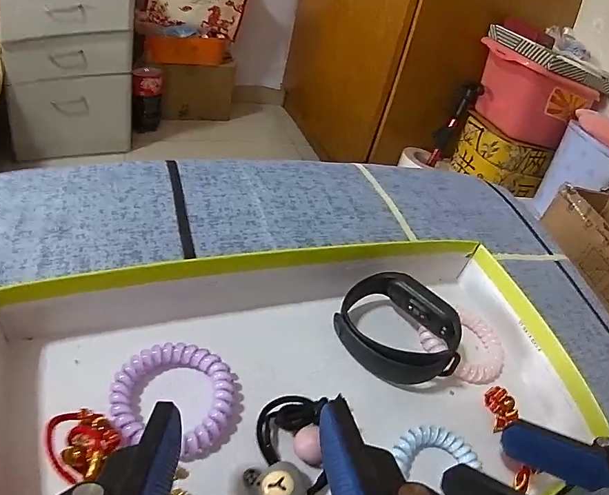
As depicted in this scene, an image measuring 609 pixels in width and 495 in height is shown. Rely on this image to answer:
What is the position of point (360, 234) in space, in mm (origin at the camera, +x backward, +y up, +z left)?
(-280, 9, -37)

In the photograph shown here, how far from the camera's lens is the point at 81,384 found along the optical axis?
0.505 ft

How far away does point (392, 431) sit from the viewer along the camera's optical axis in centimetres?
17.4

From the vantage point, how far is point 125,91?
110.6 centimetres

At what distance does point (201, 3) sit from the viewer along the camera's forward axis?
1250mm

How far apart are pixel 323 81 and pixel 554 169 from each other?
76.9 cm

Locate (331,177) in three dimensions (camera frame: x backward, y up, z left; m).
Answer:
(-0.326, 0.054, -0.021)

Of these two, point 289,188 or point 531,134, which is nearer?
point 289,188

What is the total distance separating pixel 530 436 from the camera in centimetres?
15.0

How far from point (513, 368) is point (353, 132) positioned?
102.1 cm

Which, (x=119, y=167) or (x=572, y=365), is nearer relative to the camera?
(x=572, y=365)

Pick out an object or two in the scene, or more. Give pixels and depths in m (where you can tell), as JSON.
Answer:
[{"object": "grey bear charm", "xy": [281, 491], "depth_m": 0.130}, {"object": "pink bead", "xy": [300, 436], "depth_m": 0.150}, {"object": "lilac coil tie", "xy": [176, 398]}]

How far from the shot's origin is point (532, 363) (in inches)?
8.54

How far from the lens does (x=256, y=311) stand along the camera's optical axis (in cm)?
20.7

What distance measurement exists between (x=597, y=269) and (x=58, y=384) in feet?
2.43

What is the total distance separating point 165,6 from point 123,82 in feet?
1.21

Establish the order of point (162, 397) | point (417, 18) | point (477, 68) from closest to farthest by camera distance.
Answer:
1. point (162, 397)
2. point (417, 18)
3. point (477, 68)

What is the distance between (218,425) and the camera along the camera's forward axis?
152 mm
